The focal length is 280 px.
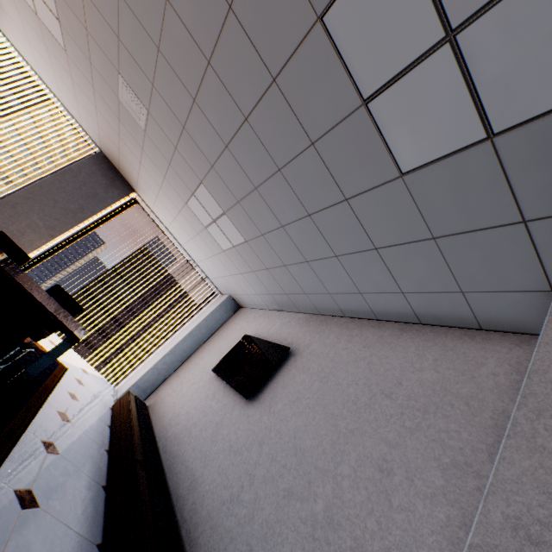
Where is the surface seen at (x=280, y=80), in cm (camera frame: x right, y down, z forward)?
(3, -136, 193)

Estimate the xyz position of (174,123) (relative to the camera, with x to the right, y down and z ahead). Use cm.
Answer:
(-118, -177, 320)

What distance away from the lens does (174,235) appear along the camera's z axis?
6.28 metres

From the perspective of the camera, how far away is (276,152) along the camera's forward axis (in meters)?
2.41

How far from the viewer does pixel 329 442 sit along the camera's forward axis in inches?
86.6

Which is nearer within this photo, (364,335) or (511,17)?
(511,17)

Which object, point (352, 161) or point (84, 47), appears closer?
point (352, 161)

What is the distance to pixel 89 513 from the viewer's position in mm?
2297

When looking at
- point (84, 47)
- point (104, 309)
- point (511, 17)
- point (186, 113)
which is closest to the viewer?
point (511, 17)

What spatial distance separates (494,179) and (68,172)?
6.76 meters

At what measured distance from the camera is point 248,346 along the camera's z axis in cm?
433

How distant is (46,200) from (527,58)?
6810 mm

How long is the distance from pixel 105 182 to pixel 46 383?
4056 millimetres

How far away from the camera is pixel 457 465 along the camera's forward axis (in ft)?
5.18

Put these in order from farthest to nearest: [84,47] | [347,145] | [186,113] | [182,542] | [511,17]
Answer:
[84,47]
[186,113]
[182,542]
[347,145]
[511,17]

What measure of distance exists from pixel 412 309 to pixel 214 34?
276 centimetres

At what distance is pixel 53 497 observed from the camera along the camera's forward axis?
2121mm

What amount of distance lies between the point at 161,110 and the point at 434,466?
13.5ft

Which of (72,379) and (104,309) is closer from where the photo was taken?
(72,379)

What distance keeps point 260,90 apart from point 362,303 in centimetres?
222

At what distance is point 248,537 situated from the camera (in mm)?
1974

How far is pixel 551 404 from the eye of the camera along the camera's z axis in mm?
1212

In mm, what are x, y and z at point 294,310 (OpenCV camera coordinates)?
(300, 565, 4461)
